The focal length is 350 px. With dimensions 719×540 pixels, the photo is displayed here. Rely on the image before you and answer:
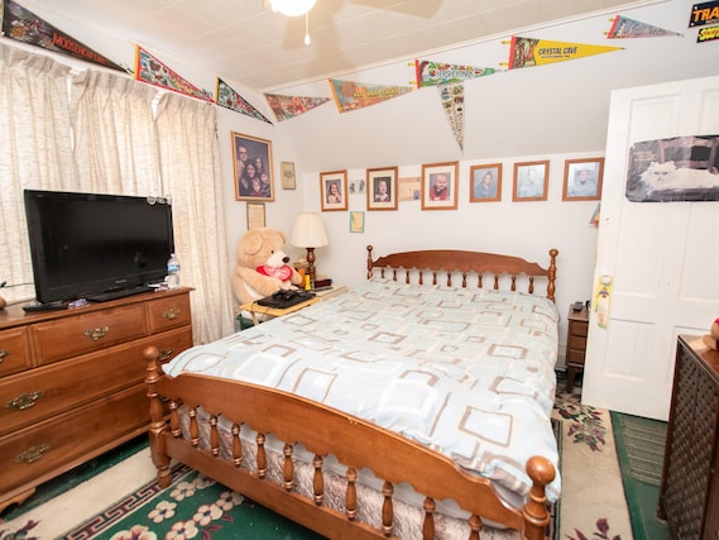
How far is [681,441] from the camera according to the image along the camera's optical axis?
157 cm

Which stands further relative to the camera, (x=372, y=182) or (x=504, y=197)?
(x=372, y=182)

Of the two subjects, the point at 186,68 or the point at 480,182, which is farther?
the point at 480,182

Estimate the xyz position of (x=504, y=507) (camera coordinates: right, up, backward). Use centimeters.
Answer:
(42, -69, -103)

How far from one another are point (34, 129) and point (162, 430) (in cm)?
193

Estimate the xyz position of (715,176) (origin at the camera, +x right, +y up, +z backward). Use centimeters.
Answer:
(219, 58, -221)

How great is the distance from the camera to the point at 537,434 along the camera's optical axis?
1210mm

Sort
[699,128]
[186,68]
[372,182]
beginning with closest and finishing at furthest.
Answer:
[699,128]
[186,68]
[372,182]

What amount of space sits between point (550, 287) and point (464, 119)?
1.71m

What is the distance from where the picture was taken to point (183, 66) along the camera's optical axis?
293 cm

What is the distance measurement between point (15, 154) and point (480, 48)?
10.4 feet

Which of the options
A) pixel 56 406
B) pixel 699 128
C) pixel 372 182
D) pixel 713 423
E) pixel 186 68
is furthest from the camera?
pixel 372 182

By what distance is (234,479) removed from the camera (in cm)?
164

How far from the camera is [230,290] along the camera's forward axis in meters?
3.40

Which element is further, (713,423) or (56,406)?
(56,406)

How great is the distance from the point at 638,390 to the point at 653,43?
236 centimetres

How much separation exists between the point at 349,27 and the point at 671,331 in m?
3.05

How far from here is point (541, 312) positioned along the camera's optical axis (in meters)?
2.76

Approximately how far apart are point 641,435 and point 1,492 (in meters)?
3.68

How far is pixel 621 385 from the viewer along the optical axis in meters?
2.63

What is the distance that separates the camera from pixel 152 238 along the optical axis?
2.42 meters

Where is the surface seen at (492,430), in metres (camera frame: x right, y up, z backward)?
(0.45, -0.55, -1.22)

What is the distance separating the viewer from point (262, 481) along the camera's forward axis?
1.55 metres
